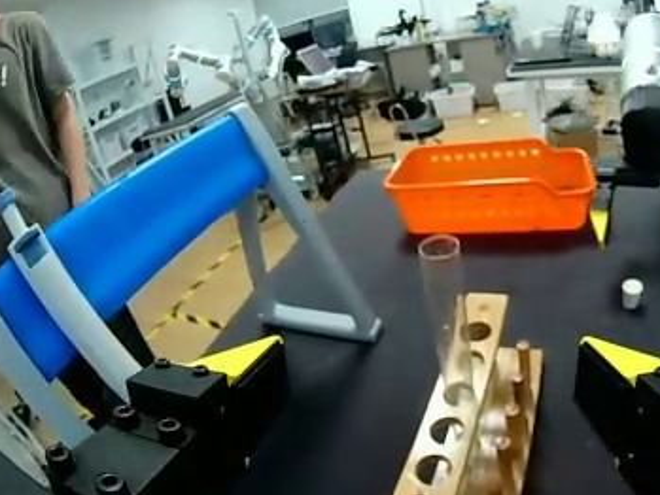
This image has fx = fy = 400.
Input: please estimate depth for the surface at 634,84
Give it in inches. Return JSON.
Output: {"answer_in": 12.9}
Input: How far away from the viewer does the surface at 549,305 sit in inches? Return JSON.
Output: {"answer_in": 15.3}
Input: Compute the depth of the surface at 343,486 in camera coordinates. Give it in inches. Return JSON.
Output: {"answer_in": 11.9}
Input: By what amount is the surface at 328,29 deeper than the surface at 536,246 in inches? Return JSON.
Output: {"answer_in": 190.4}
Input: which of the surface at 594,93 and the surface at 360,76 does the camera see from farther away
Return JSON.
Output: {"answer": "surface at 594,93"}
